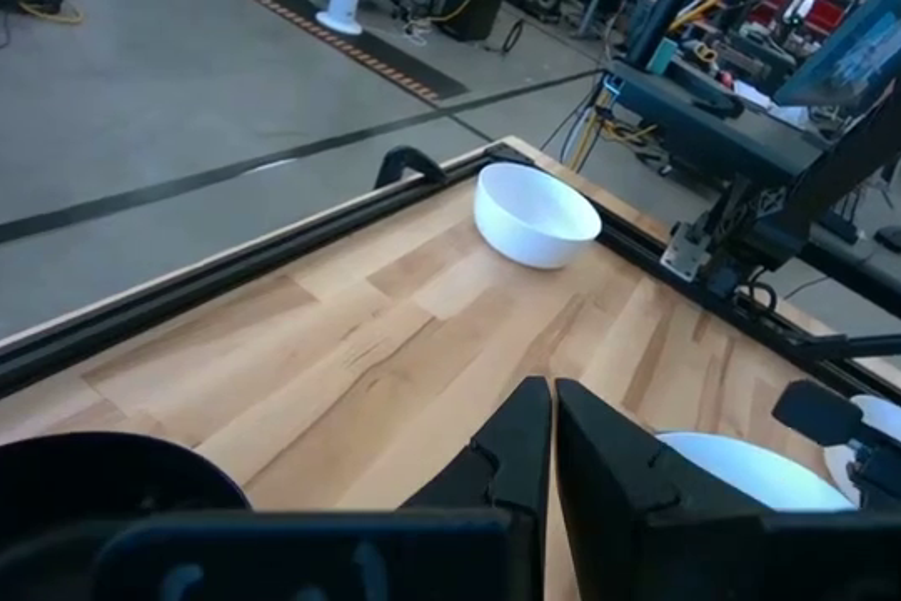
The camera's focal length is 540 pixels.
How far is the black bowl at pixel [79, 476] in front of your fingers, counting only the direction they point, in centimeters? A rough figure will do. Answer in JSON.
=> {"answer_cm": 12}
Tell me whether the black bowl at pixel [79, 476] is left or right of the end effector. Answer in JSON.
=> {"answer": "left"}
